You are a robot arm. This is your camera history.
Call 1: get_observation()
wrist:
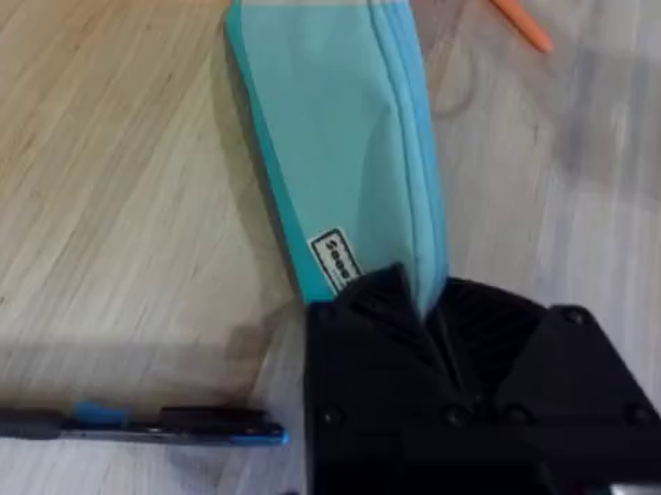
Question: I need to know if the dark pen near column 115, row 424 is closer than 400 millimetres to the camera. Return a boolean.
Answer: true

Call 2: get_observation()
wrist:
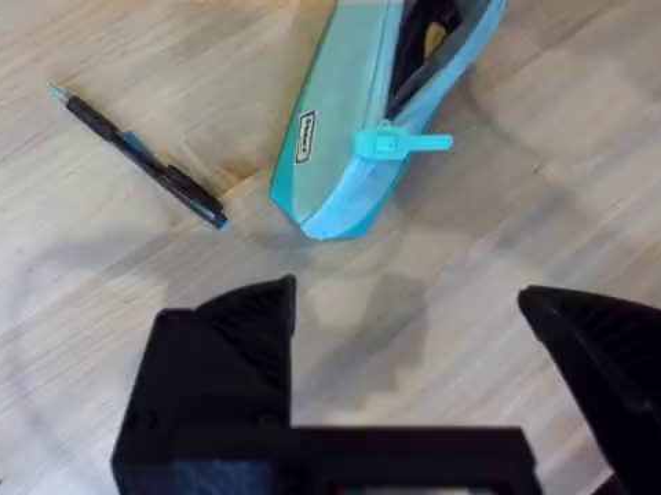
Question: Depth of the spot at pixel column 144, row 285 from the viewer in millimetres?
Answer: 330

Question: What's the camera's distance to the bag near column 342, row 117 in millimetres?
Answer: 293

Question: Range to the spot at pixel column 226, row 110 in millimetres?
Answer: 355

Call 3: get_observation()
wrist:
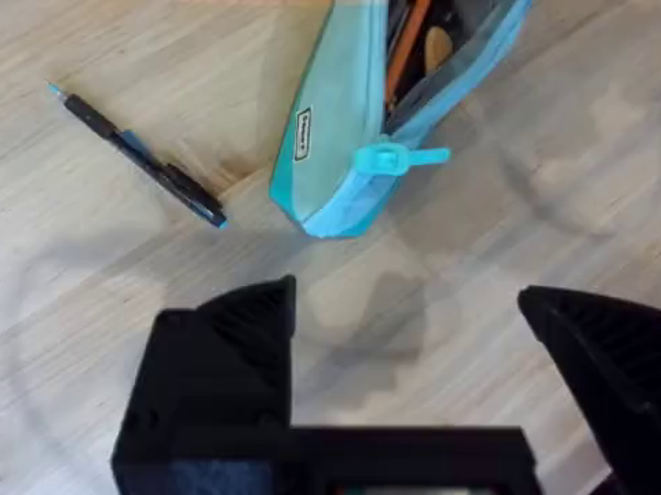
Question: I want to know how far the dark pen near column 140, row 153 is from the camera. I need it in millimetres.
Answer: 328

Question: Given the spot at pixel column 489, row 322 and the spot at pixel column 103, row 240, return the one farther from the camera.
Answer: spot at pixel column 489, row 322

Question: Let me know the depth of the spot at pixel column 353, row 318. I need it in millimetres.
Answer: 369

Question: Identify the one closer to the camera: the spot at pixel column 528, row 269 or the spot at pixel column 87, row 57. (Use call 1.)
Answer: spot at pixel column 87, row 57

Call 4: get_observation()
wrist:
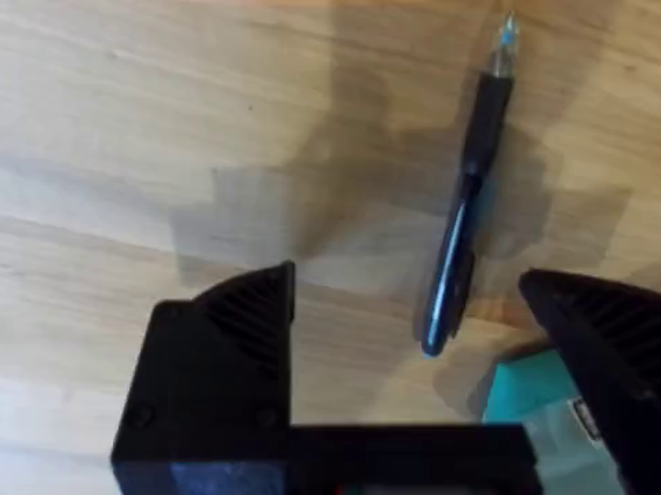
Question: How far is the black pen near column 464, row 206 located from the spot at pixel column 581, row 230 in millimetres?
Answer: 58

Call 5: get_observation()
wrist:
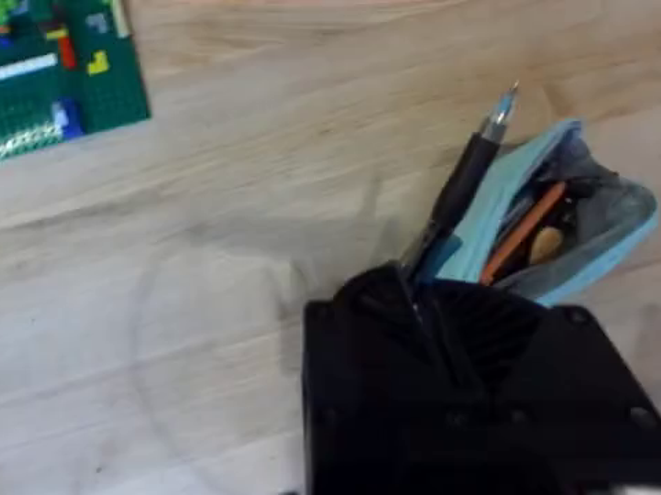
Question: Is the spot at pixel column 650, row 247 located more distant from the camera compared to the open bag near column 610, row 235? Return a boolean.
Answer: true

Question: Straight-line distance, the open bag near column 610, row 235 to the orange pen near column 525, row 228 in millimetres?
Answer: 60

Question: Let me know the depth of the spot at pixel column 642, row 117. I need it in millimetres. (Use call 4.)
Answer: 194

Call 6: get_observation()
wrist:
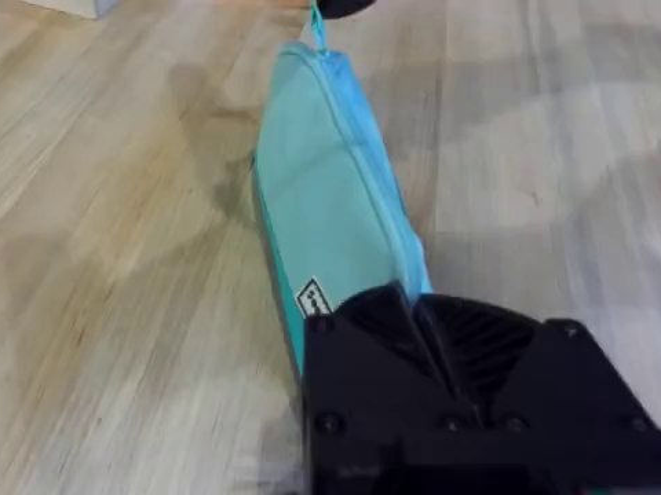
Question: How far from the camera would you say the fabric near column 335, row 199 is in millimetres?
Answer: 231

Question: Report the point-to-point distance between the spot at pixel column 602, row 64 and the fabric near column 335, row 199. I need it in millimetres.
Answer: 425

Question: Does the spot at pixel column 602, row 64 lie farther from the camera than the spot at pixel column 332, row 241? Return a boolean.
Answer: true

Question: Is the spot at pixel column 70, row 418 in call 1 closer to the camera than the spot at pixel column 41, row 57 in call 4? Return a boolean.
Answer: false

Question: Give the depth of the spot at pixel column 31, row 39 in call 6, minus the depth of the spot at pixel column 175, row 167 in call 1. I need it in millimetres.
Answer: 158

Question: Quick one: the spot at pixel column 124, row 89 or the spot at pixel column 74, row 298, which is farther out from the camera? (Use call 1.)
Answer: spot at pixel column 124, row 89

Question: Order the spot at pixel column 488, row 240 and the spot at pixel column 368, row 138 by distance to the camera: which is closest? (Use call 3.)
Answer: spot at pixel column 368, row 138

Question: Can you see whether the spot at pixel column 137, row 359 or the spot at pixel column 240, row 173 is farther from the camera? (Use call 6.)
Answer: spot at pixel column 240, row 173

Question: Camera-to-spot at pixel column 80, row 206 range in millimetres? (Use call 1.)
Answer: 232

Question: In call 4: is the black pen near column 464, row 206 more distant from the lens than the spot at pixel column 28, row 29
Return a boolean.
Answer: true

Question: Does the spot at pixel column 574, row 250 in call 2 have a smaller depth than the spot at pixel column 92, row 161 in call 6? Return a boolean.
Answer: false

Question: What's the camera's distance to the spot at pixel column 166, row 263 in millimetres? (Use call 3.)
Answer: 334

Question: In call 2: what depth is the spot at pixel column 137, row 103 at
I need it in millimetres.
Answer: 337

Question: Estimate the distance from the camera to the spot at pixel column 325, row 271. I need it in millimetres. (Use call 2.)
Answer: 366

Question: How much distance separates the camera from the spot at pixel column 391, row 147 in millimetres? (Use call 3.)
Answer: 276

